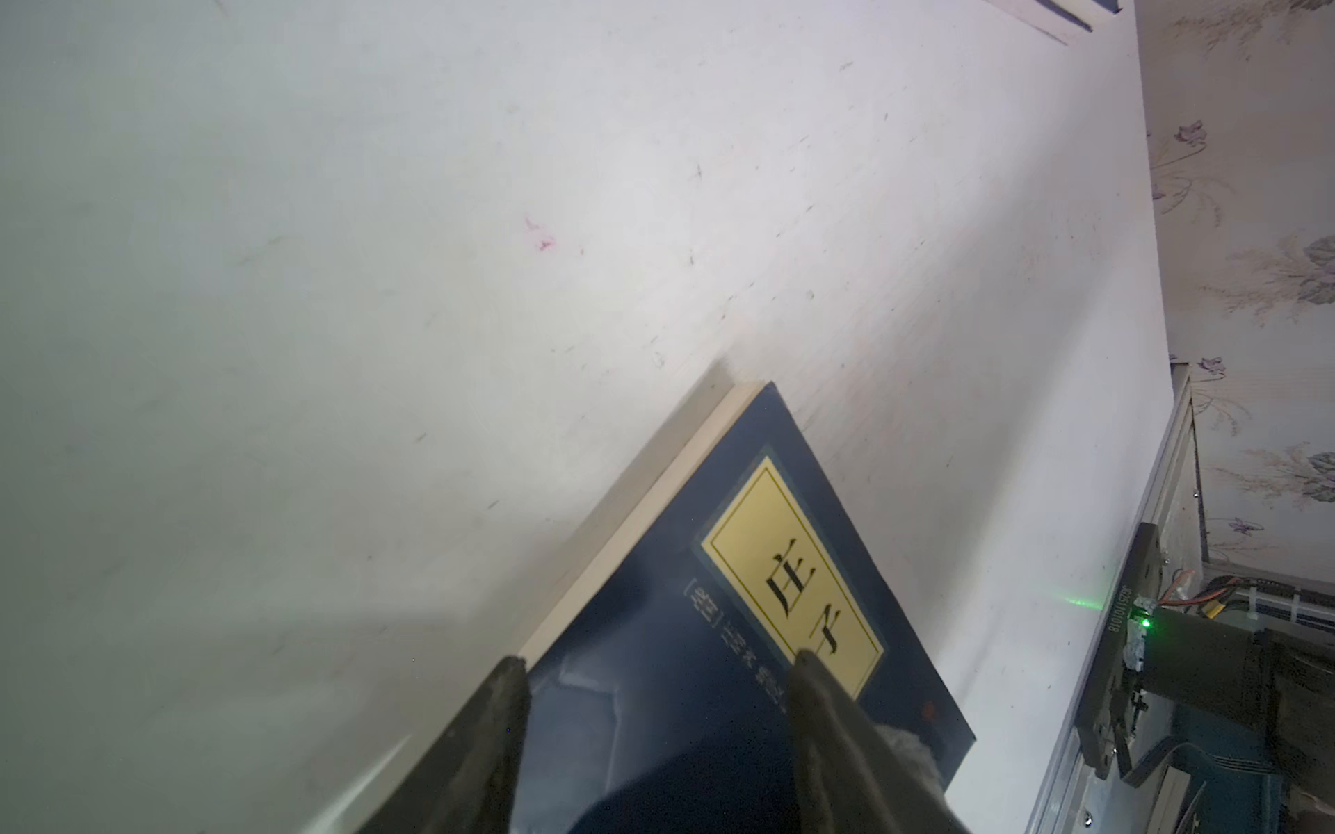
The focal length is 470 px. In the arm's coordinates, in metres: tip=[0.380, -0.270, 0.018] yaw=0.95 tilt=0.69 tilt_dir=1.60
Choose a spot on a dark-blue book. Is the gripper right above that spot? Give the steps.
Dark-blue book: pixel (651, 599)
Going straight down, the gripper lands at: (631, 647)
Gap right in the image ≈ 0.006 m
Gap up in the image ≈ 0.009 m
Image right, in the arm's axes = (cos(yaw), sin(yaw)) = (cos(0.95), sin(0.95)) = (0.582, 0.813)
Image up, in the arm's axes = (-sin(yaw), cos(yaw)) = (-0.813, 0.582)
Move = gap right × image right + gap up × image up = 0.006 × (0.582, 0.813) + 0.009 × (-0.813, 0.582) = (-0.004, 0.010) m
Goal = tip + move = (0.380, -0.270) + (-0.004, 0.010) = (0.376, -0.260) m
Distance to move = √((-0.004)² + 0.010²) = 0.011 m
Lined up (within 0.02 m)? 0.011 < 0.02, so yes
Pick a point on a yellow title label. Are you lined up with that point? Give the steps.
Yellow title label: pixel (790, 570)
Going straight down, the gripper lands at: (631, 647)
Gap right in the image ≈ 0.051 m
Gap up in the image ≈ 0.006 m
Image right, in the arm's axes = (cos(yaw), sin(yaw)) = (cos(0.95), sin(0.95)) = (0.582, 0.813)
Image up, in the arm's axes = (-sin(yaw), cos(yaw)) = (-0.813, 0.582)
Move = gap right × image right + gap up × image up = 0.051 × (0.582, 0.813) + 0.006 × (-0.813, 0.582) = (0.025, 0.045) m
Goal = tip + move = (0.380, -0.270) + (0.025, 0.045) = (0.405, -0.225) m
Distance to move = √(0.025² + 0.045²) = 0.051 m
Lined up (within 0.02 m)? 0.051 ≥ 0.02, so no
